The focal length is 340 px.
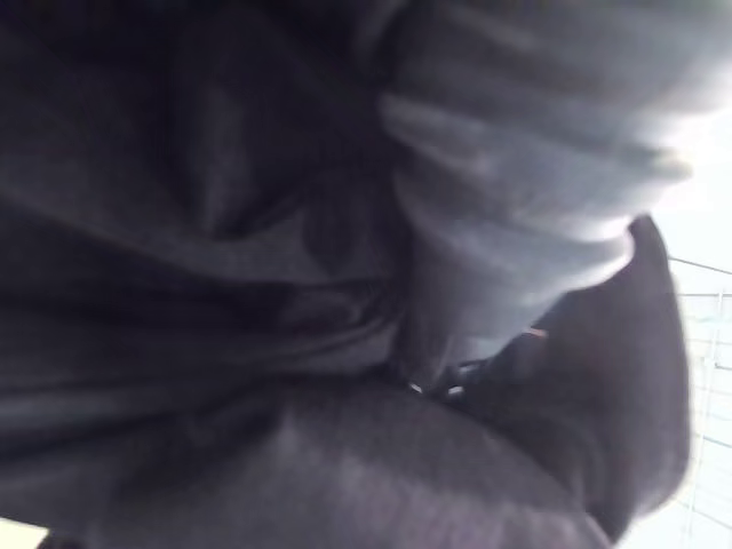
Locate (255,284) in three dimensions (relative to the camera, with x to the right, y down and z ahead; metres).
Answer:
(-0.027, 0.000, 0.081)

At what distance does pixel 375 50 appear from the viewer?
0.217ft

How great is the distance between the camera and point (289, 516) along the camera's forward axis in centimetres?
7.8

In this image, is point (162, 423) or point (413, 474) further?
point (413, 474)

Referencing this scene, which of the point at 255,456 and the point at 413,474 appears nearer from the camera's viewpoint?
the point at 255,456

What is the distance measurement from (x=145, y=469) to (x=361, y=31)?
3.76 inches

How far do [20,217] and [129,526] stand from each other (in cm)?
6.3

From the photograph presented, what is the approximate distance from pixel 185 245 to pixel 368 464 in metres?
0.073

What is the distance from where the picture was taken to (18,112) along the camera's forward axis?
0.070 meters

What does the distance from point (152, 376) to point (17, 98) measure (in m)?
0.064

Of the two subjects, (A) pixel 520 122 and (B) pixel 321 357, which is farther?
(B) pixel 321 357

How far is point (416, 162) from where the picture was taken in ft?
0.230

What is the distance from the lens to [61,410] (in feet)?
0.211

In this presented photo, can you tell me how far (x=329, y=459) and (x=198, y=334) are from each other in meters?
0.043

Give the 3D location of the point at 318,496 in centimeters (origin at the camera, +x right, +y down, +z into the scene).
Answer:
(-1.3, 4.9, 8.1)

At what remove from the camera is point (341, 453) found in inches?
3.55

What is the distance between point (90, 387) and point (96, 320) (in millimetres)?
13

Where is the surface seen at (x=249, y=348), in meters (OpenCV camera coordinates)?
(-0.028, 0.014, 0.078)

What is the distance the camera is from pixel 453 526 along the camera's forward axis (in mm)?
98

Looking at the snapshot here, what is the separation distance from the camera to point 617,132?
2.38 inches

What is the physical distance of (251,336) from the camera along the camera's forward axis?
0.079 metres
